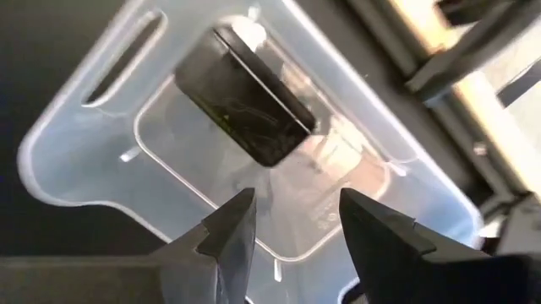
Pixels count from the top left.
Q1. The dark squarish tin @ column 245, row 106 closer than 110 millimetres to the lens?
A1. no

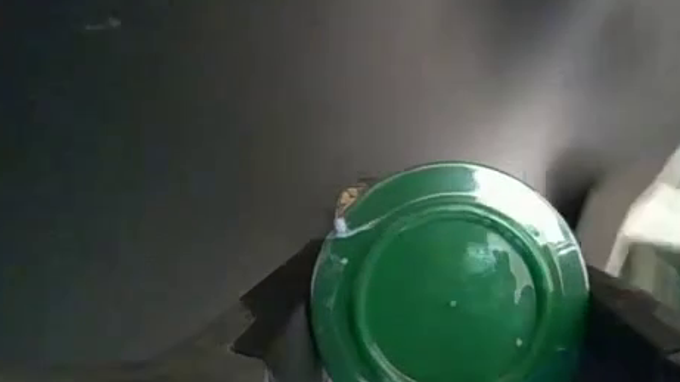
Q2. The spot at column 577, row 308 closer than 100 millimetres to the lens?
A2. yes

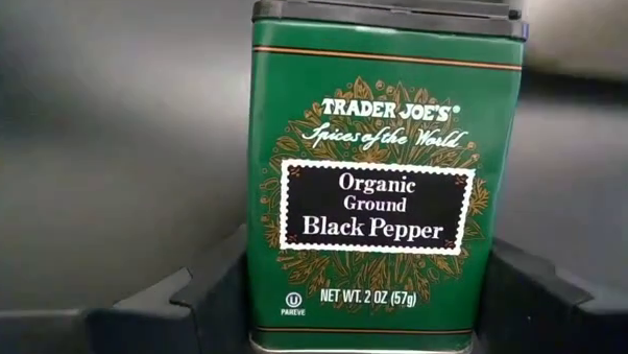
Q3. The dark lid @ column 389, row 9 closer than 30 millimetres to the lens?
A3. no

